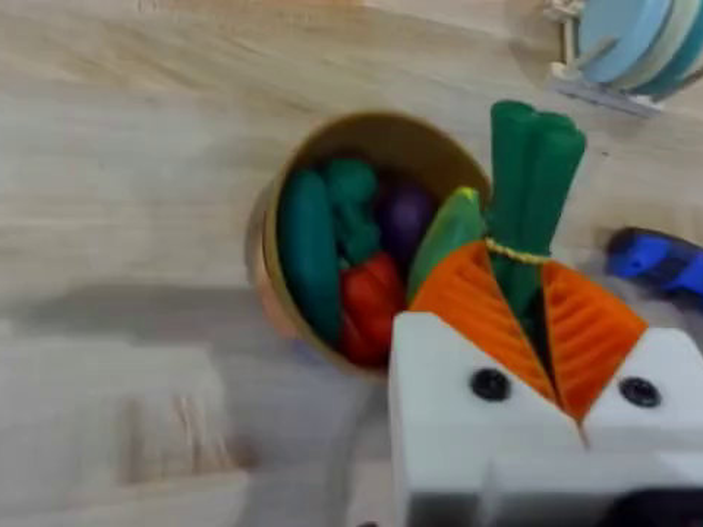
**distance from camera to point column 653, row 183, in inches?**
Maybe 20.4 in.

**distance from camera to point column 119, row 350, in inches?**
Maybe 12.3 in.

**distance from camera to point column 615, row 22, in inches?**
Maybe 17.3 in.

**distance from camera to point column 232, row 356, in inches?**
Maybe 13.1 in.

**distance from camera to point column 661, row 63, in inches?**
Maybe 16.5 in.

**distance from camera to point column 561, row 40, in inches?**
Maybe 21.0 in.

